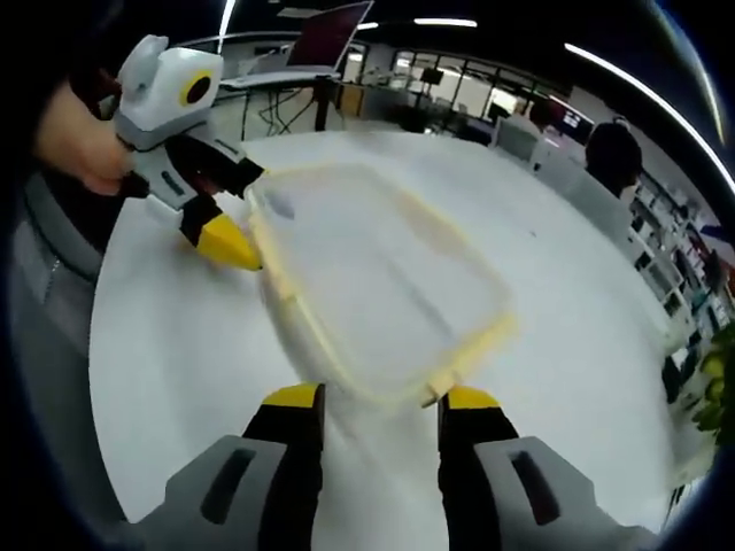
From the viewpoint of this shot, is the container at (379, 276) under 3.3 in away?
[1] Yes
[2] No
2
Compare the spot at (380, 278) with the spot at (484, 98): which one is closer to the camera?
[1] the spot at (484, 98)
[2] the spot at (380, 278)
2
which one is more distant the spot at (433, 327) or the spot at (420, 486)
[1] the spot at (433, 327)
[2] the spot at (420, 486)
1
